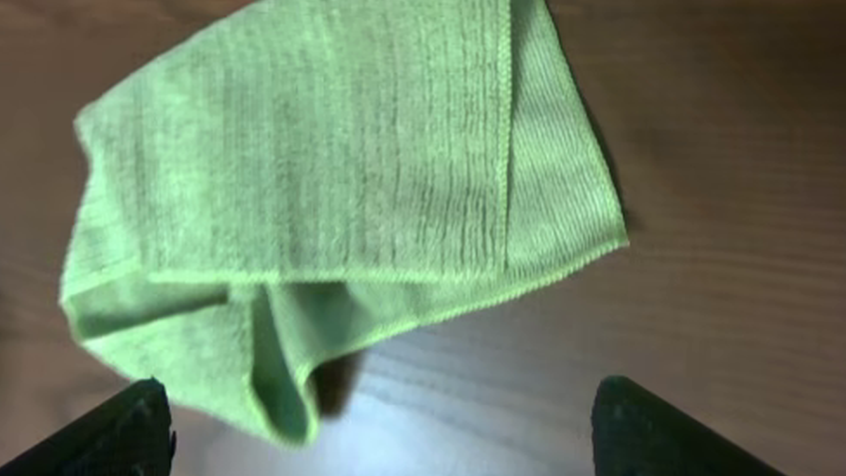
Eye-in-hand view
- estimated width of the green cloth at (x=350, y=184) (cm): 15.9
